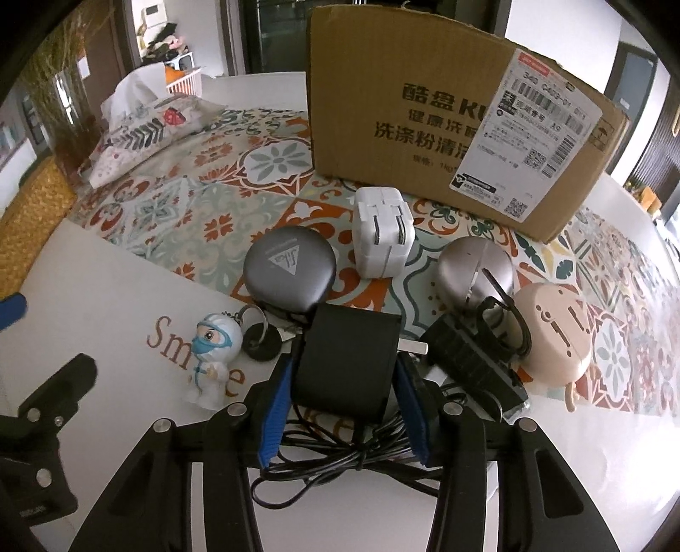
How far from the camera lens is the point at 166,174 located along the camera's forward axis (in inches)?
9.38

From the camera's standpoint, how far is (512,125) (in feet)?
0.401

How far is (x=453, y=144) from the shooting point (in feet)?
0.507

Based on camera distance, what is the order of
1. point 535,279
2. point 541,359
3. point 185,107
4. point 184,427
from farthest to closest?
point 185,107 > point 535,279 > point 541,359 > point 184,427

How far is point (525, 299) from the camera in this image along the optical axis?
12.9 cm

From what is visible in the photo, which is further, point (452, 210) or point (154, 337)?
point (452, 210)

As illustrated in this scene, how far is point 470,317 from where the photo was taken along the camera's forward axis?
0.139 meters

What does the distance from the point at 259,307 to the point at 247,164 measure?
0.173m

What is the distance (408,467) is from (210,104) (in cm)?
46.3

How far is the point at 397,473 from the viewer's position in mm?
95

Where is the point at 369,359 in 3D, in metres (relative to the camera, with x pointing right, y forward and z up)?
(0.011, 0.110, -0.029)

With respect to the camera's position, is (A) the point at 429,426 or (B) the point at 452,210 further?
(B) the point at 452,210

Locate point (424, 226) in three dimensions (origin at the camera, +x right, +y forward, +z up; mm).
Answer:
(63, 193, 51)

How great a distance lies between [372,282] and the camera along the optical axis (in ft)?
0.550

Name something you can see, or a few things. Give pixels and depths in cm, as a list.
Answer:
- white plug charger (383, 238): 13.2 cm
- grey round case (289, 268): 13.9 cm
- black power adapter (349, 340): 11.4 cm
- silver round case (474, 268): 14.1 cm
- pink round case (557, 336): 11.0 cm
- masked figurine keychain (213, 353): 11.8 cm

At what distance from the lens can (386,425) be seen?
4.21 inches

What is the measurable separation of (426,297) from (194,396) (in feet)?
0.493

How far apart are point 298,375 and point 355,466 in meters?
0.049
